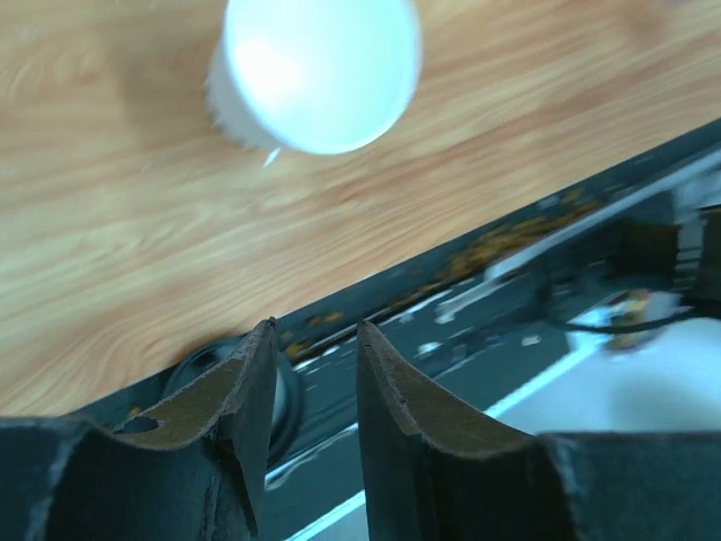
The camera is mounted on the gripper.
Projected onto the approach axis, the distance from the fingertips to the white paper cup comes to 0.125 m.
